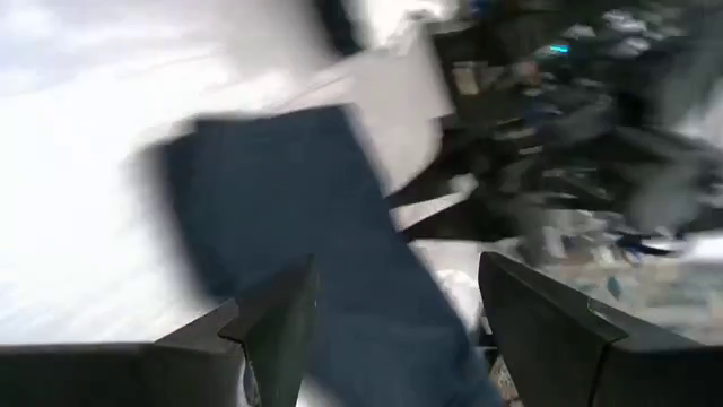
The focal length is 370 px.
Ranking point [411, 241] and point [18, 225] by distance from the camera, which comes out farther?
point [411, 241]
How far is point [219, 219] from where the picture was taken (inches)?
9.3
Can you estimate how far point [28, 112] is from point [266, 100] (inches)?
6.0
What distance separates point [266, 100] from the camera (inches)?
11.4
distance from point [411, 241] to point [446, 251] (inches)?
8.0
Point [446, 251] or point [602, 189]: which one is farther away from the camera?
point [446, 251]
